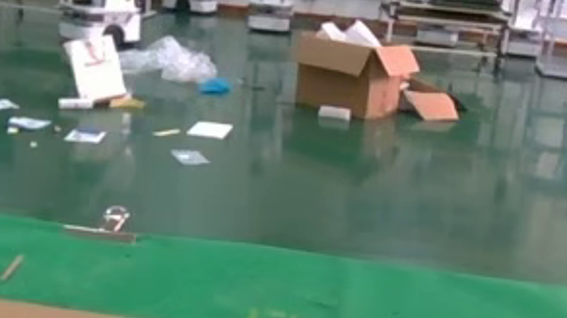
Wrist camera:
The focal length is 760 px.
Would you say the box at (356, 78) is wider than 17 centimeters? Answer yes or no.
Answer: Yes
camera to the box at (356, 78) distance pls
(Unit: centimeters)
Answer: Roughly 398.9 centimeters
